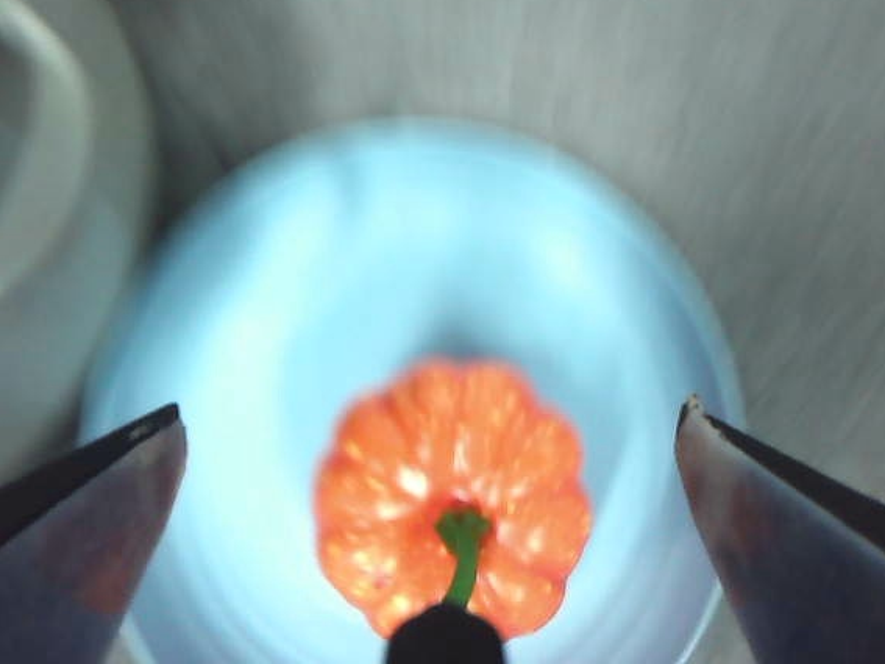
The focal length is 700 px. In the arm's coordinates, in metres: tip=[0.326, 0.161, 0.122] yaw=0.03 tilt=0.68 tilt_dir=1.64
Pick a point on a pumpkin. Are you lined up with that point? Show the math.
Pumpkin: at (453, 514)
Where the gripper would land if it went straight down: (438, 446)
Gap right in the picture ≈ 0.004 m
Gap up in the picture ≈ -0.017 m
Picture right, in the arm's axes = (cos(yaw), sin(yaw)) = (cos(0.03), sin(0.03)) = (1.000, 0.030)
Picture up, in the arm's axes = (-sin(yaw), cos(yaw)) = (-0.030, 1.000)
Move = gap right · picture right + gap up · picture up = 0.004 · (1.000, 0.030) + (-0.017) · (-0.030, 1.000) = (0.005, -0.017) m
Goal = tip + move = (0.326, 0.161) + (0.005, -0.017) = (0.331, 0.144) m
Length of the move = √(0.005² + (-0.017)²) = 0.018 m
Lined up (within 0.02 m)? 0.018 < 0.02, so yes
